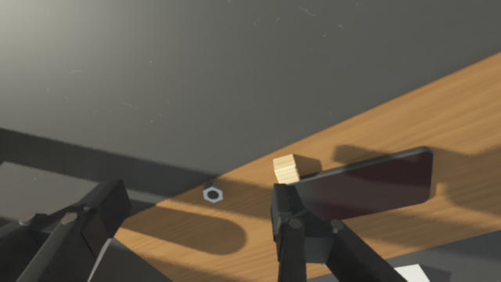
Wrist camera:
- What's the sideways correction so the jaws line up with the cube @ x=286, y=169?
- 5.5 centimeters to the right
- to point at the spot at x=354, y=9 how must the gripper move in left right and up down
- 9.5 centimeters to the right; 8.0 centimeters up
- Which vertical way does the arm shift, in its camera's picture, to aim straight at the spot at x=254, y=218?
- down
- How far ahead, along the approach direction, is the cube @ x=286, y=169 from the gripper fingers?
- approximately 7.3 centimeters
- sideways move needed to align with the phone?
- 14.0 centimeters to the right
